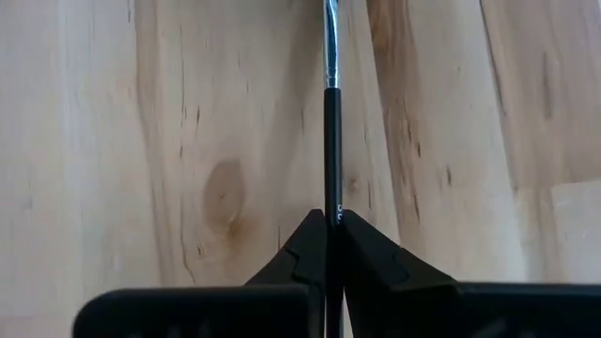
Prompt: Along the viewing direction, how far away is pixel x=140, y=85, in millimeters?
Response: Approximately 125 mm.

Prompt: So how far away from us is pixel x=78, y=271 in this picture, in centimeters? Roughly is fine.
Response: 12 cm.

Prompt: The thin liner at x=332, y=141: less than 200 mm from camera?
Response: yep

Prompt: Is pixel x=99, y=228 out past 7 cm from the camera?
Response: yep

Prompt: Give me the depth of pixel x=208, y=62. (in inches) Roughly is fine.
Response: Roughly 5 in from the viewpoint.

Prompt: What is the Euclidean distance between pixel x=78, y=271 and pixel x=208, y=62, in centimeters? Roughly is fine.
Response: Straight line: 10 cm.

